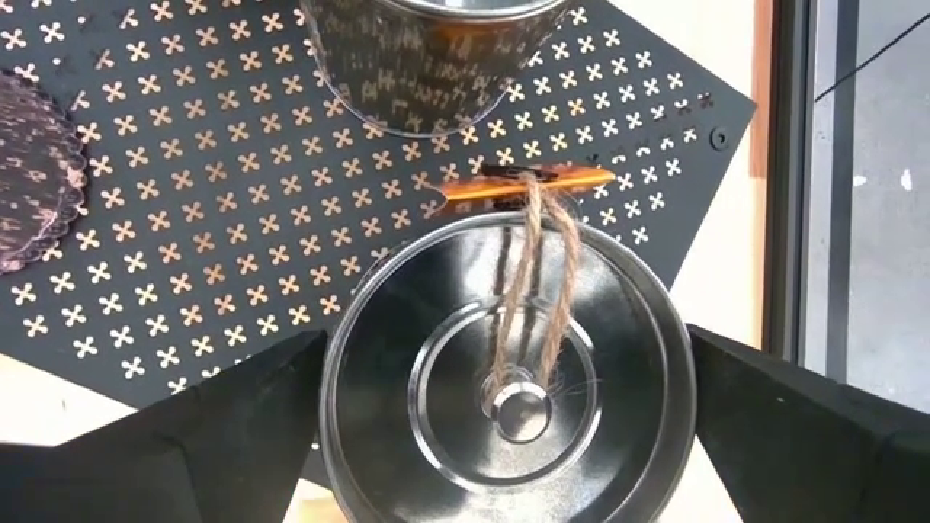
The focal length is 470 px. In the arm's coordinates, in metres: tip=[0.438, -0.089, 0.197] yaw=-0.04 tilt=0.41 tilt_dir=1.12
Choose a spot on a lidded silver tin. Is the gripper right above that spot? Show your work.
Lidded silver tin: at (506, 358)
Where the gripper would land: (506, 345)
Offset right in the picture ≈ -0.003 m
Offset up in the picture ≈ -0.001 m
Picture right, in the arm's axes = (cos(yaw), sin(yaw)) = (cos(-0.04), sin(-0.04)) = (0.999, -0.040)
Picture up, in the arm's axes = (-sin(yaw), cos(yaw)) = (0.040, 0.999)
Move = offset right × picture right + offset up × picture up = -0.003 × (0.999, -0.040) + (-0.001) × (0.040, 0.999) = (-0.003, -0.001) m
Target = tip + move = (0.438, -0.089) + (-0.003, -0.001) = (0.435, -0.090) m
Distance to move = √((-0.003)² + (-0.001)²) = 0.003 m
Lined up (within 0.02 m)? 0.003 < 0.02, so yes
